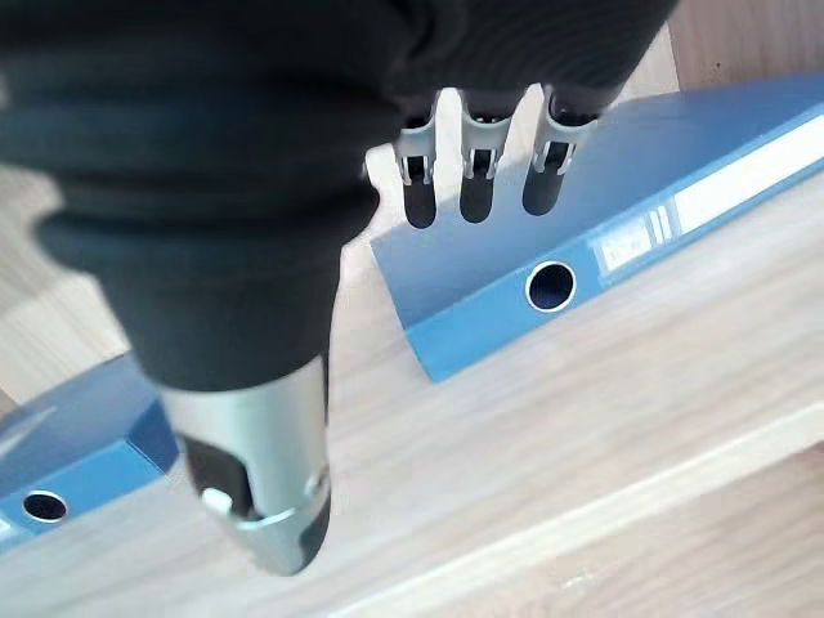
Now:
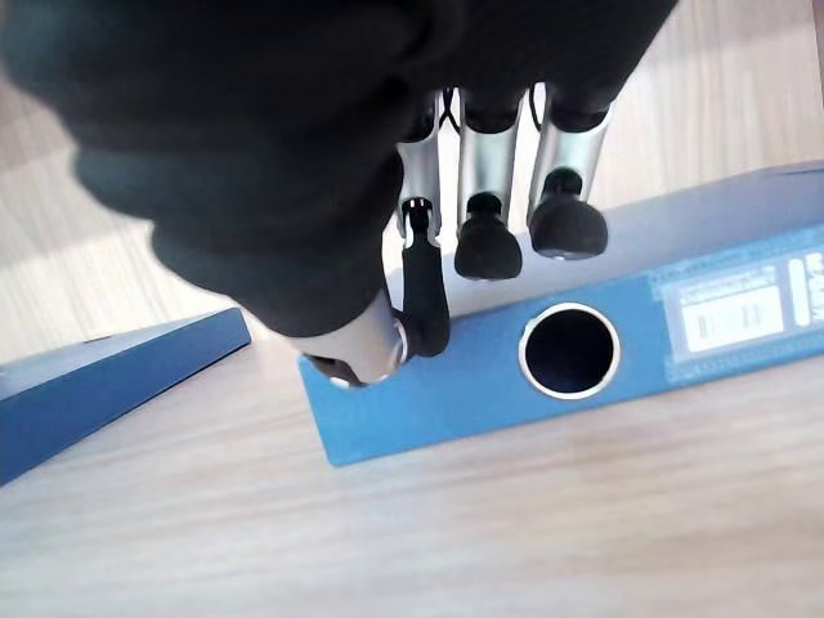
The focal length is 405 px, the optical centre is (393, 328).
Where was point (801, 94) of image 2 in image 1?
out of view
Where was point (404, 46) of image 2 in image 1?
on the gripper
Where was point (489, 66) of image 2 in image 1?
on the gripper
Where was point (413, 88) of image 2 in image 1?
on the gripper
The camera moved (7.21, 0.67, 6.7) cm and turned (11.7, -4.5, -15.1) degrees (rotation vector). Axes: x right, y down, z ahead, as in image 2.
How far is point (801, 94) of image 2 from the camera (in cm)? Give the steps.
In image 1: out of view, so can't triangulate
Depth ≈ 30.5 cm
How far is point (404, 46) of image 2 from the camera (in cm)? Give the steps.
In image 1: it moves with the camera, so can't triangulate
Depth ≈ 5.3 cm
